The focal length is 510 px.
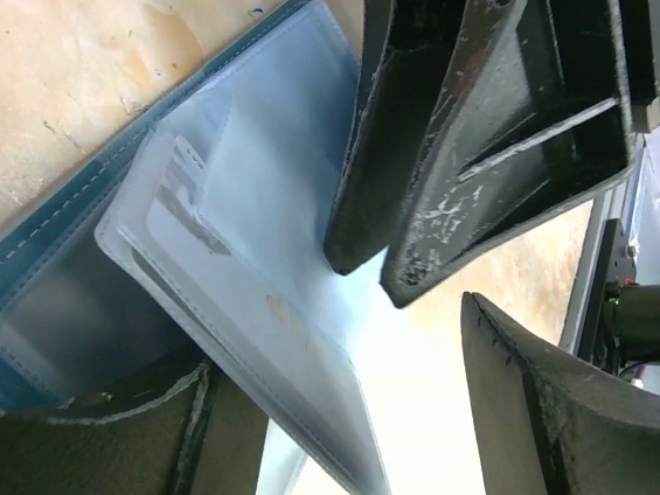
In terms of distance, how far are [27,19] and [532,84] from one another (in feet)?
0.40

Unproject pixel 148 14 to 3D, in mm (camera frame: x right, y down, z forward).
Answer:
(-48, -63, 137)

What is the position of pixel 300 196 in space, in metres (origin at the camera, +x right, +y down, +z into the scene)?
(-0.009, -0.016, 0.158)

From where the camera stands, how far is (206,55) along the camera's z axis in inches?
5.88

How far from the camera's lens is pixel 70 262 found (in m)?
0.12

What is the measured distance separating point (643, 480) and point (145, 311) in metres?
0.11

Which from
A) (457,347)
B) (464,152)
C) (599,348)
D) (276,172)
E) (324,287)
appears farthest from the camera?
(599,348)

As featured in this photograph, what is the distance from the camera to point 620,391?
7.5cm

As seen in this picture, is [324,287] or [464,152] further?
[324,287]

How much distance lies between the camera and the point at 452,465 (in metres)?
0.23

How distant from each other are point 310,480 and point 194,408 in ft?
0.32

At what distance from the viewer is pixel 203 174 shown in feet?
0.43

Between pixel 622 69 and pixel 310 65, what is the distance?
9.9cm

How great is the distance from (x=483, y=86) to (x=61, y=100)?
0.326ft

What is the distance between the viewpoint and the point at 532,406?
8.1cm

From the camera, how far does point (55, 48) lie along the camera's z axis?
0.12m

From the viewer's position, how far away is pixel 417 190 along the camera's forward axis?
0.12 m

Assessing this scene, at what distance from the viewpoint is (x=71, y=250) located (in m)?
0.12

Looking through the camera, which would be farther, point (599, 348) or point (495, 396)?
point (599, 348)

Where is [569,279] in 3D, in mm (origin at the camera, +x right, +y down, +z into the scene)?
(177, 24, 359)

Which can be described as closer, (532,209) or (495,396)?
(495,396)

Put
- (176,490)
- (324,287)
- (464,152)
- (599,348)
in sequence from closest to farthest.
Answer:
(176,490) < (464,152) < (324,287) < (599,348)

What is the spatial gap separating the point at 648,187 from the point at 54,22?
633 millimetres
